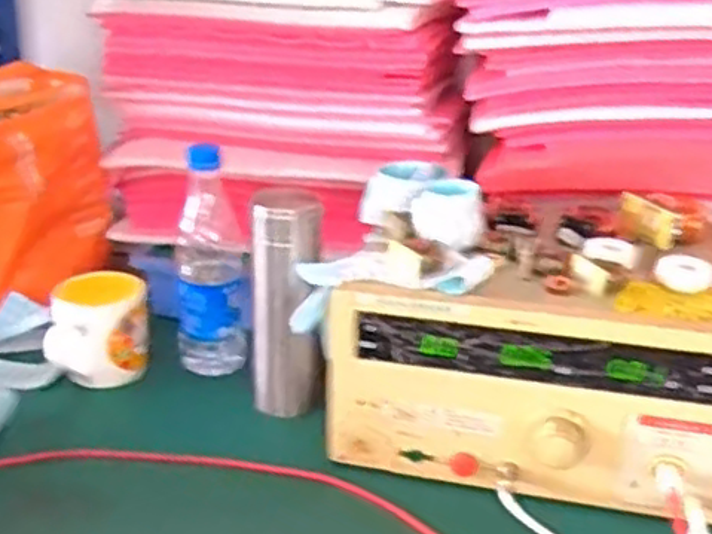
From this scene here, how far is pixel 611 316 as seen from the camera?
66.3cm

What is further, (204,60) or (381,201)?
(204,60)

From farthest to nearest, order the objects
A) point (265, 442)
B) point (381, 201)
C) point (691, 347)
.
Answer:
point (265, 442) → point (381, 201) → point (691, 347)

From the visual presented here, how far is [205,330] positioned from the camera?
85.7cm

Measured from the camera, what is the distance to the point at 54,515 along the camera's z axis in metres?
0.646

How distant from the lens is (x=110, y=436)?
2.763 feet

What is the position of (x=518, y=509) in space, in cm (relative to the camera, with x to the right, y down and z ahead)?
(12.2, 18.3, 65.8)

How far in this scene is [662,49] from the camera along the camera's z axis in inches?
31.90

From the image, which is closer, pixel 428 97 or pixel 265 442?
pixel 265 442

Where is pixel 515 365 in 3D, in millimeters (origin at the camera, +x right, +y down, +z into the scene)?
(120, 74, 661)

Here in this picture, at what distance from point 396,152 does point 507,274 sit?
0.294 metres

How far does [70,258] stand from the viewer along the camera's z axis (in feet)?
3.215

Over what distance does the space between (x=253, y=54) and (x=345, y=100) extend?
12.0 centimetres

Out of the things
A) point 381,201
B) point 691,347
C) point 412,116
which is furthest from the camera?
point 412,116

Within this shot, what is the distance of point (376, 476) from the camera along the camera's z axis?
0.733 meters

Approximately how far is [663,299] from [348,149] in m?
0.414

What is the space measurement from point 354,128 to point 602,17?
0.302 m

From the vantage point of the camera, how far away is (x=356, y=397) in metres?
0.693

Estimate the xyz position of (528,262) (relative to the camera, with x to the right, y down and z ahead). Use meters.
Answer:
(0.137, -0.004, 0.698)

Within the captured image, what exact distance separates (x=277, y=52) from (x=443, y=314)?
458mm

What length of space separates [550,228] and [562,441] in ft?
0.695

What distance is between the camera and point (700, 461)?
0.651 m

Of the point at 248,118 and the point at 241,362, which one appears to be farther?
the point at 248,118
